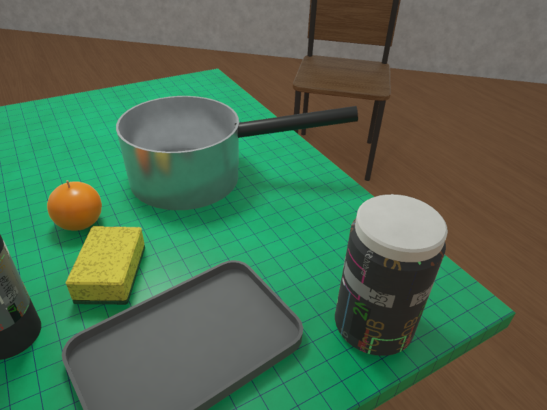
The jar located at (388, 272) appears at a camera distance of 37.2 cm.
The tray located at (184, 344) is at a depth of 44.8 cm.
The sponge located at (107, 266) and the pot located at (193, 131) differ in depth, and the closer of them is the sponge.
